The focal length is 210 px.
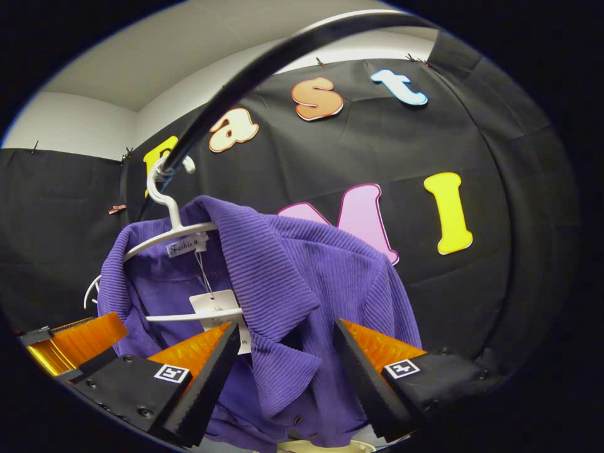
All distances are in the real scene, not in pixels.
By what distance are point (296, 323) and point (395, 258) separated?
0.504 m

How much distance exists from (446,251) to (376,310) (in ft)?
1.765

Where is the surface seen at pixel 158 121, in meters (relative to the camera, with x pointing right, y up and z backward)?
(-1.257, 1.110, -1.219)

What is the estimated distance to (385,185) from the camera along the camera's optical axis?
0.578 metres

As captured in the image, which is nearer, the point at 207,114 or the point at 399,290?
the point at 207,114

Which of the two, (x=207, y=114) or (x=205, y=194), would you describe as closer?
(x=207, y=114)

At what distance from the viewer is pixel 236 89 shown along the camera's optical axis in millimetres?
90

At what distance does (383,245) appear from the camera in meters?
0.557

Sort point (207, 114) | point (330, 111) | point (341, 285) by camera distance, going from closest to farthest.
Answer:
point (207, 114) < point (341, 285) < point (330, 111)

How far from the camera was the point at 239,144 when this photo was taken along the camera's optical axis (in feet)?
2.234

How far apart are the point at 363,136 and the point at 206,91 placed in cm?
149.1

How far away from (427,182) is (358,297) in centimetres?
58.1

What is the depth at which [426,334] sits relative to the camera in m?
0.511

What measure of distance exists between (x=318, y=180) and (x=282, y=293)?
0.533 m

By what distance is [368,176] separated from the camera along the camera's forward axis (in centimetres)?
59.4

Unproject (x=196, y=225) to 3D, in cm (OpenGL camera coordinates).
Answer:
(-9.4, 0.1, -16.3)

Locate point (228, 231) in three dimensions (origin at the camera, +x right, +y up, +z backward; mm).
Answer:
(-54, -4, -141)

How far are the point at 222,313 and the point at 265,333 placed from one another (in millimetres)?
59

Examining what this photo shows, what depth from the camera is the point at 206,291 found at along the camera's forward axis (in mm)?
171

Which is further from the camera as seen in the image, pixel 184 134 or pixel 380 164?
pixel 380 164

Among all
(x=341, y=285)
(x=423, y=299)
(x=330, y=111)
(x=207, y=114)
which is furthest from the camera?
(x=330, y=111)

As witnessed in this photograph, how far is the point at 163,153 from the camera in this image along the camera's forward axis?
0.748 metres

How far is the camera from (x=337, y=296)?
6.02 inches
